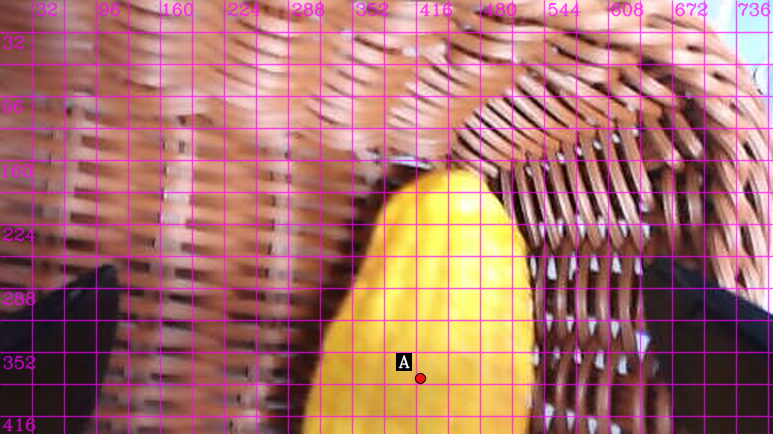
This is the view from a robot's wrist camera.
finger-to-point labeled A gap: 37 millimetres.
